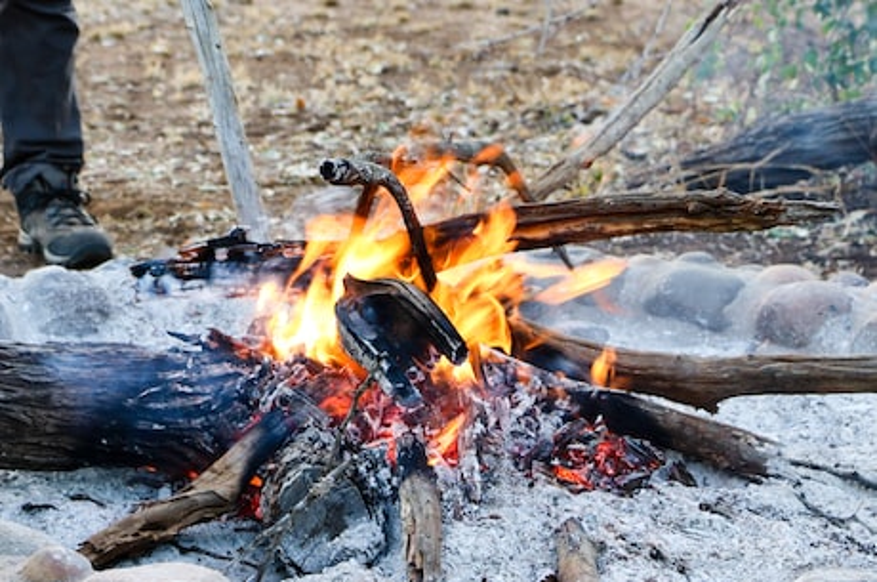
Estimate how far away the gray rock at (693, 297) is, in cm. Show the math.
Opposite edges: (644, 301), (728, 324)
Actual size ≈ 22.2 cm
Size in pixels = √((728 − 644)² + (324 − 301)²) = 87 px
Focal length ≈ 1210 px
Distance from the camera = focal length × actual size ÷ size in pixels = 1210 × 22.2 ÷ 87 = 308.8 cm
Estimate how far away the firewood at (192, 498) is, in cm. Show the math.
Opposite edges: (94, 568), (298, 424)
Actual size ≈ 40.7 cm
Size in pixels = √((298 − 94)² + (568 − 424)²) = 250 px
Distance from the camera = focal length × actual size ÷ size in pixels = 1210 × 40.7 ÷ 250 = 197.0 cm
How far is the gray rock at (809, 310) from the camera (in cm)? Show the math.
Opposite edges: (761, 339), (831, 283)
Actual size ≈ 21.1 cm
Size in pixels = √((831 − 761)² + (339 − 283)²) = 90 px
Distance from the camera = focal length × actual size ÷ size in pixels = 1210 × 21.1 ÷ 90 = 283.7 cm
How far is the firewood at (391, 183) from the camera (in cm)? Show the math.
Opposite edges: (325, 159), (436, 279)
Actual size ≈ 28.6 cm
Size in pixels = √((436 − 325)² + (279 − 159)²) = 163 px
Distance from the camera = focal length × actual size ÷ size in pixels = 1210 × 28.6 ÷ 163 = 212.3 cm
